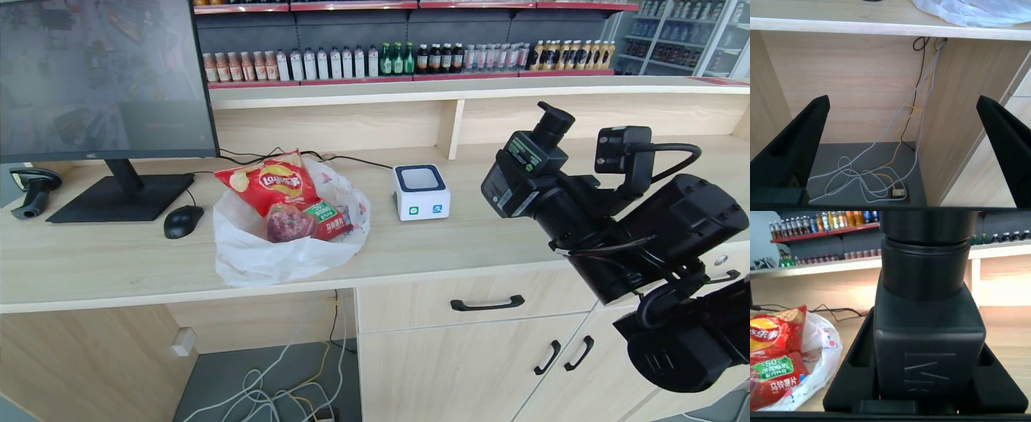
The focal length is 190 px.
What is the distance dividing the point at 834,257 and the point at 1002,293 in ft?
6.29

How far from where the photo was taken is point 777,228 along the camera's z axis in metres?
2.01

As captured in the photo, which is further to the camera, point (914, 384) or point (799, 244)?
point (799, 244)

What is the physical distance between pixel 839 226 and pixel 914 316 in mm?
2180

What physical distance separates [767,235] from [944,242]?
11.660 ft

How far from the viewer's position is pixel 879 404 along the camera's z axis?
6.3 centimetres

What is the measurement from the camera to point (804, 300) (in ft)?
2.49

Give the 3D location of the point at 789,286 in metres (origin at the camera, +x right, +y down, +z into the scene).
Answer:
(-0.380, -0.114, 0.747)

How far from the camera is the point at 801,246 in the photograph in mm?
2348

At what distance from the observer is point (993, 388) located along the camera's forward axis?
0.230ft

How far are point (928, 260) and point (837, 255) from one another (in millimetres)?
2242

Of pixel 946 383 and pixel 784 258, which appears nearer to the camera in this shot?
pixel 946 383

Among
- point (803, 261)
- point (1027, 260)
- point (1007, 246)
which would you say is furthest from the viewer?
point (803, 261)

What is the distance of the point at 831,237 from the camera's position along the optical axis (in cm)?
220.9

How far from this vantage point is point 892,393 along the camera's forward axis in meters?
0.08

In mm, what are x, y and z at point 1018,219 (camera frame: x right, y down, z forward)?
(1178, -891, 1704)

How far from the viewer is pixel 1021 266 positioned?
0.50 meters

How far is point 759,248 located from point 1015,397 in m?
3.86

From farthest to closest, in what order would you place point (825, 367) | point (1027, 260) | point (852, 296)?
point (852, 296), point (1027, 260), point (825, 367)

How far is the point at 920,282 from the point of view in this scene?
6.4 centimetres

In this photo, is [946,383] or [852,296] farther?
[852,296]

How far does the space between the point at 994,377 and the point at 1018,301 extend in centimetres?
57.4

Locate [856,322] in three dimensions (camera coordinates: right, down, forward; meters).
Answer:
(-0.102, 0.020, 0.602)
